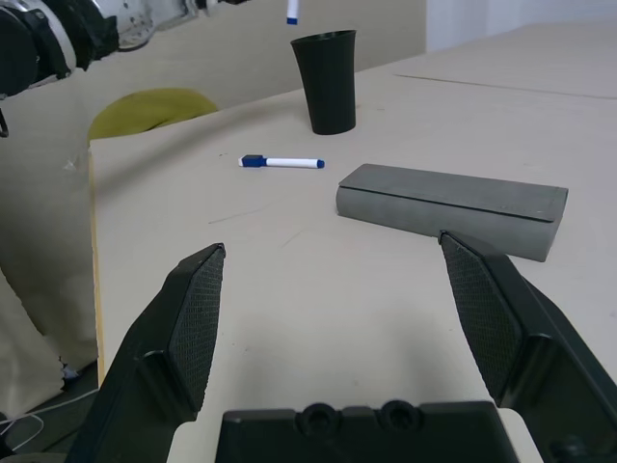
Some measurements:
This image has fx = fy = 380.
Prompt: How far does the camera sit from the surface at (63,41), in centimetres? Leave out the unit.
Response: 33.6

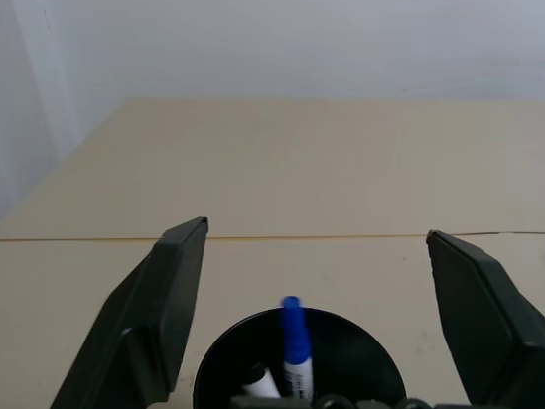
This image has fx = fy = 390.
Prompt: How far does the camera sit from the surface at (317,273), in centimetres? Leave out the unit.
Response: 36.6

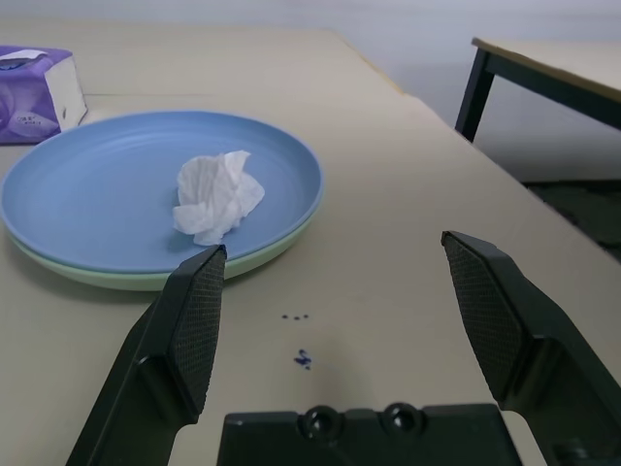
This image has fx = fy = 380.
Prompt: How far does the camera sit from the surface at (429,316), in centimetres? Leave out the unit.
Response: 22.4

